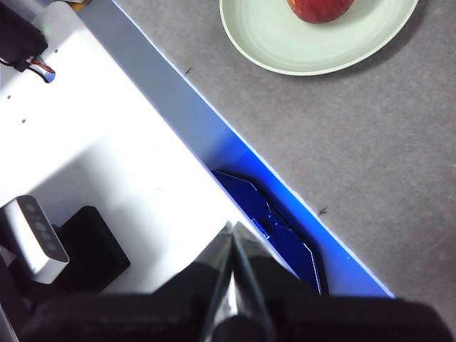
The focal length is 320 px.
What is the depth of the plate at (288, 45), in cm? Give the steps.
Real size ≈ 16.1 cm
Edges: (229, 37), (392, 37)
Size in pixels = 392 - 229 = 163 px
Depth = focal length × real size / size in pixels = 320 × 16.1 / 163 = 31.6 cm
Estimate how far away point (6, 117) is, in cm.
43.7
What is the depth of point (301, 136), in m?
0.325
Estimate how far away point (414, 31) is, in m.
0.314
